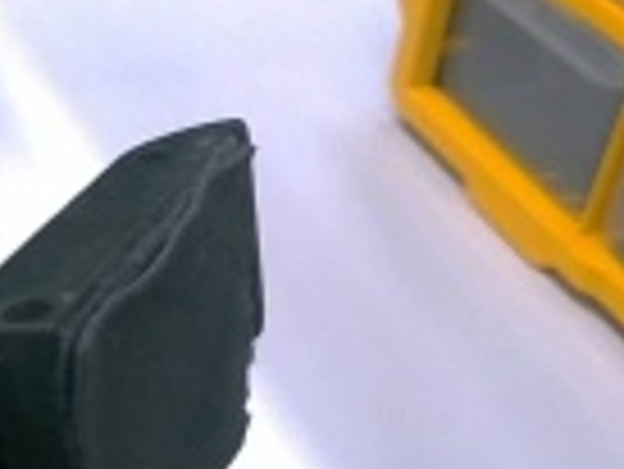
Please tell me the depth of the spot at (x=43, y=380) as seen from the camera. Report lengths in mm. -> Close to 72 mm.
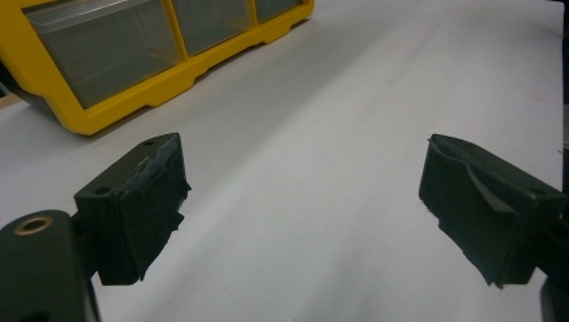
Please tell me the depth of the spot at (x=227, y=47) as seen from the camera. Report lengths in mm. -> Close to 354 mm.
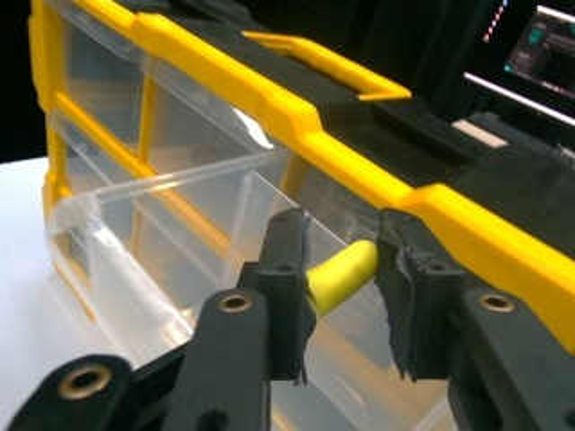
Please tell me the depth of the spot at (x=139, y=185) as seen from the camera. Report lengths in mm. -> Close to 136 mm.
